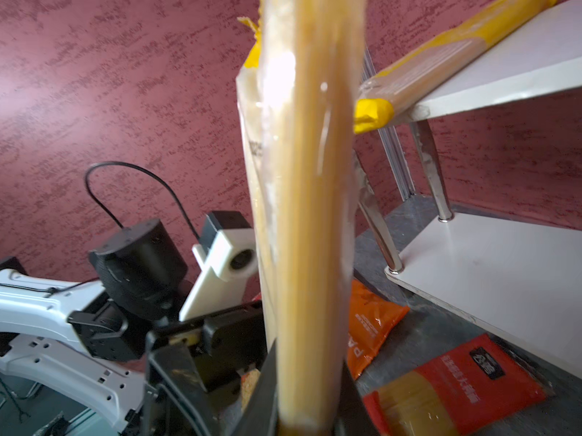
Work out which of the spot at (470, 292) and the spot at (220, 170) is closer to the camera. the spot at (470, 292)
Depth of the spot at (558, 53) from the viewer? 143 millimeters
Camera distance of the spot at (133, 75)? 562 millimeters
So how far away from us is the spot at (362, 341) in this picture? 420 millimeters
